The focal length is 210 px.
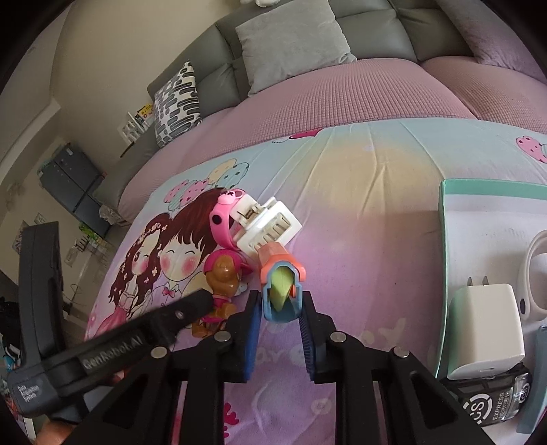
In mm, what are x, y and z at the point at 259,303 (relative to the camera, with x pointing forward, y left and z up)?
(104, 9, -31)

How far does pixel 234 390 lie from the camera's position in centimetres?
12.9

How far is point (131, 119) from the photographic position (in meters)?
1.242

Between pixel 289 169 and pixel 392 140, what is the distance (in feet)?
0.413

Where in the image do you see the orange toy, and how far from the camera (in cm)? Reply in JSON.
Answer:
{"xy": [281, 274], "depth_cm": 9.7}

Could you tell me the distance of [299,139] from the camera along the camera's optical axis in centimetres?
27.5

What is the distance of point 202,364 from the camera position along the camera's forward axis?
0.199ft

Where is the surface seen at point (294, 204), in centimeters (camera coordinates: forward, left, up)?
(20.2, -1.7, 3.7)

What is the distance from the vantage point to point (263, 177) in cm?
25.3

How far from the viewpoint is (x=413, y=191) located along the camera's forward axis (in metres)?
0.143

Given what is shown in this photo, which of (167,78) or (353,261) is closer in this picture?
(353,261)

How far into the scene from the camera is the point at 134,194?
82.4 centimetres

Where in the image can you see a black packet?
(492, 400)

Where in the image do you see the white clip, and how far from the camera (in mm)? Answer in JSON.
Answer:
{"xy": [270, 226], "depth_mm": 169}

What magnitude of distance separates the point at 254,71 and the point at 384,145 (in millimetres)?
653

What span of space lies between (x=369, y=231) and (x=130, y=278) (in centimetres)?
36.0

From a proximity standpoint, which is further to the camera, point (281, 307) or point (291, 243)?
point (291, 243)

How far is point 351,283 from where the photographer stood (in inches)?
5.33

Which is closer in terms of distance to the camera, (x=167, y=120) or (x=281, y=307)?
(x=281, y=307)

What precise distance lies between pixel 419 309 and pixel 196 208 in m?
0.293
